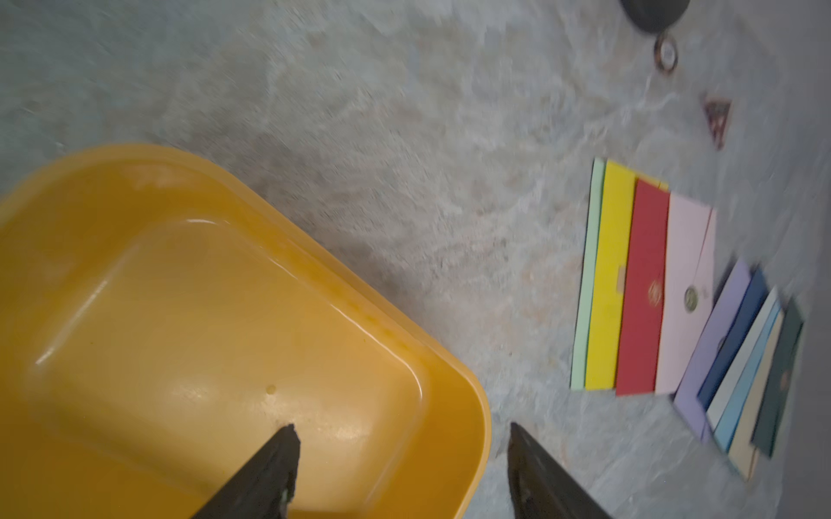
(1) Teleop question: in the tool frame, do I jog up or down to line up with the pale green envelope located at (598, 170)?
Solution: up
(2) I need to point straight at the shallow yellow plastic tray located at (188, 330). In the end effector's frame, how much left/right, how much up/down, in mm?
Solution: left: 129 and down: 20
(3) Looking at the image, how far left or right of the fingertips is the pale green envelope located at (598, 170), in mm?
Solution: right: 197
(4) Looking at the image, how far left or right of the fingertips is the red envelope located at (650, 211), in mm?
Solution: right: 277
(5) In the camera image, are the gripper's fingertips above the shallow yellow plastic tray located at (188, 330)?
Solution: no
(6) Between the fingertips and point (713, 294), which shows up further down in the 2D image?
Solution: the fingertips
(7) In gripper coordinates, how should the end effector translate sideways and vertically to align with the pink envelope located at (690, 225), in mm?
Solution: right: 350 and down: 27
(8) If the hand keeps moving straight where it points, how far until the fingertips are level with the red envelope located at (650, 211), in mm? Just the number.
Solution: 256
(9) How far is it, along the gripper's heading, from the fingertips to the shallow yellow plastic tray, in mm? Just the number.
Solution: 77
